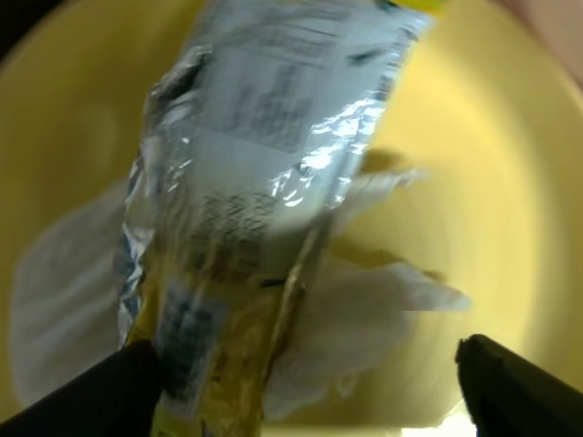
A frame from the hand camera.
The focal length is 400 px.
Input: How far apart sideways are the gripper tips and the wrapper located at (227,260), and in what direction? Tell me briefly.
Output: Just about 0.6 inches to the left.
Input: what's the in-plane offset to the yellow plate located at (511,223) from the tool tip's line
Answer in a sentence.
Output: Move the gripper 2.4 inches to the right and 0.8 inches up.
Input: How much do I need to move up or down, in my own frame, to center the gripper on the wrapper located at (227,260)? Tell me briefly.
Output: Just 1.1 inches up.
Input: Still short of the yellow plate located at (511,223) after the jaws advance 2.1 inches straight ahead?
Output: nope
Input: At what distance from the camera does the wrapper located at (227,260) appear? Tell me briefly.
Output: Maybe 3.2 inches.
